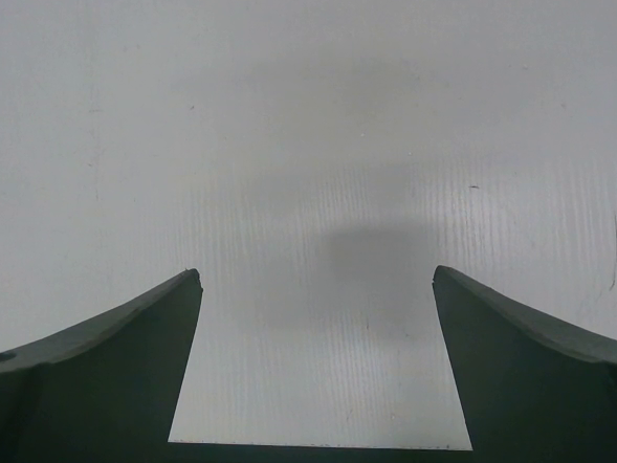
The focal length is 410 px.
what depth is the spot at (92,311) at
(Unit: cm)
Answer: 33.2
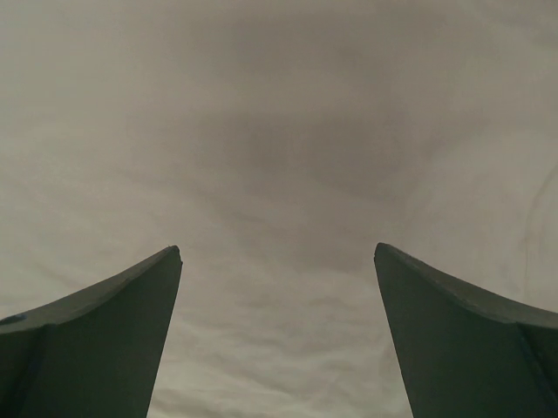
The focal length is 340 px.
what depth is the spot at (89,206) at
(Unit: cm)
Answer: 26.4
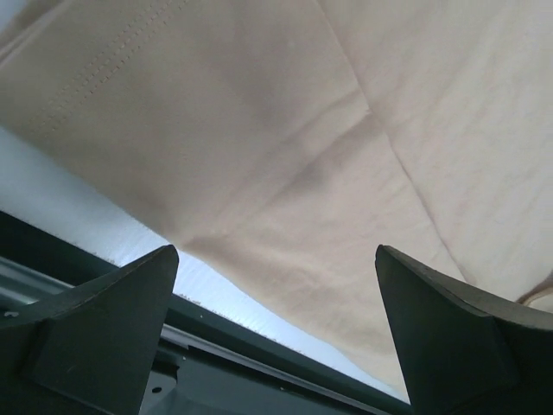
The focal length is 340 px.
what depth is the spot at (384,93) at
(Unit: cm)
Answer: 16.4
